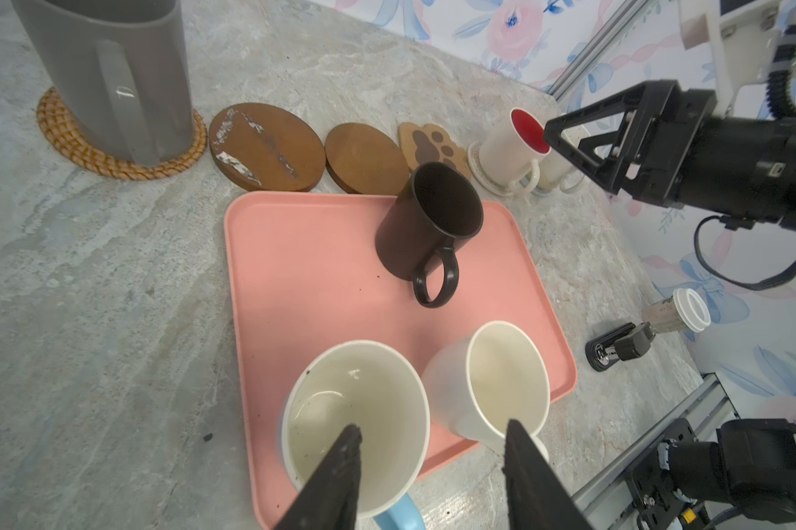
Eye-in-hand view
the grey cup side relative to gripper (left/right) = left
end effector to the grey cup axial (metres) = 0.153
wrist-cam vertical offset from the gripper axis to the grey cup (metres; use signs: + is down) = -0.120
